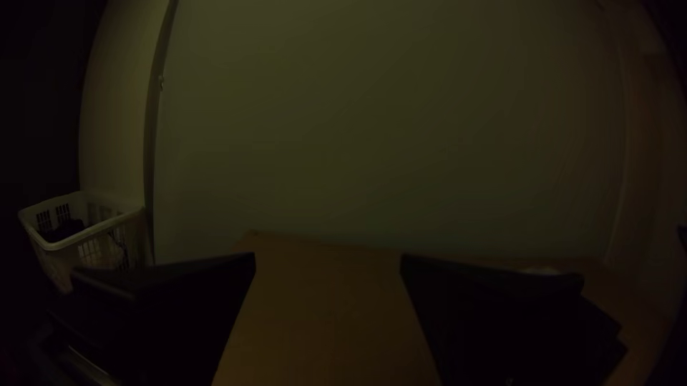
Prompt: Distance of pixel 332,25 from the lens (mm)? Digits only.
Response: 503

Prompt: Depth of pixel 250,236 from the viewer (mm)? Digits only.
Response: 549

Prompt: Where along the depth axis is pixel 292,329, counting from the camera (mm)? Digits only.
Response: 281

Prompt: How far into the scene is pixel 212,48, counting from the camera (mm)? Digits only.
Response: 536

Prompt: Say the depth of pixel 501,77. In mm, please. Digits only.
Response: 477

